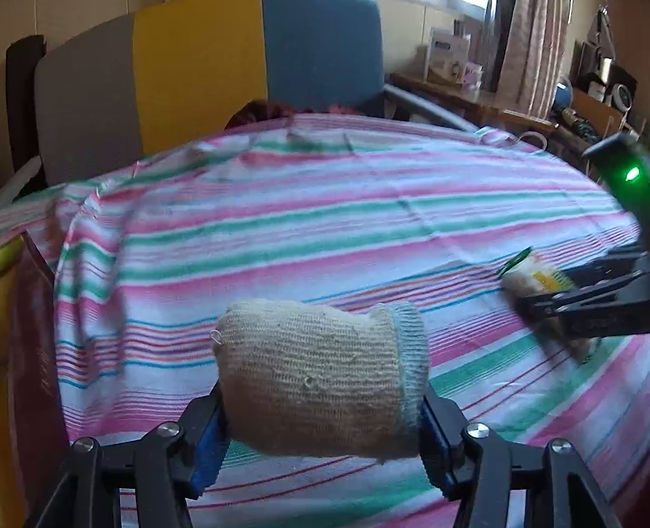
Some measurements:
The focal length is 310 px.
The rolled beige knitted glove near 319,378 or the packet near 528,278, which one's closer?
The rolled beige knitted glove.
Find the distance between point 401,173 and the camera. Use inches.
14.1 in.
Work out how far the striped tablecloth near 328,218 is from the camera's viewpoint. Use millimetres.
276 mm.
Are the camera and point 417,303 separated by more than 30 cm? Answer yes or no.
No.
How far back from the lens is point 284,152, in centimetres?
35.8 cm.
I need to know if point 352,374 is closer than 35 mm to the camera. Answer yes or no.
No.
